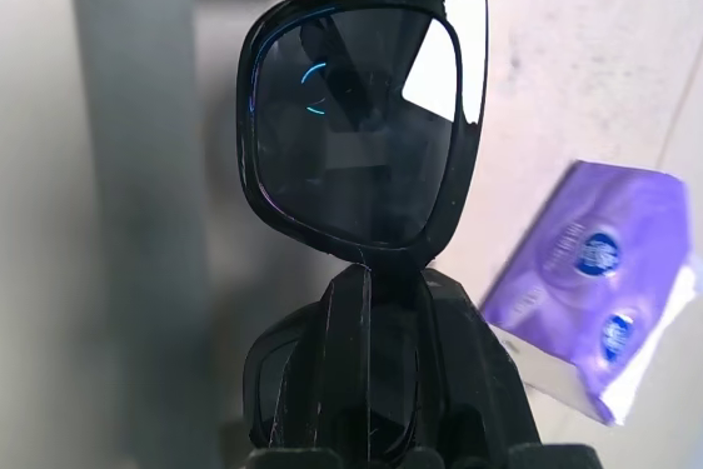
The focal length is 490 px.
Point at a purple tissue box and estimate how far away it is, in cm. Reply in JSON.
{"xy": [594, 285], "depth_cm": 24.3}
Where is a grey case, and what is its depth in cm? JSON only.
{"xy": [145, 229], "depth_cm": 12.2}
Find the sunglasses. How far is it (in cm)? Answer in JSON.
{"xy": [365, 116], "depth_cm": 10.8}
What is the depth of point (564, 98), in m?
0.272
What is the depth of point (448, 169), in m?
0.113
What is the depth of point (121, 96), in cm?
11.5
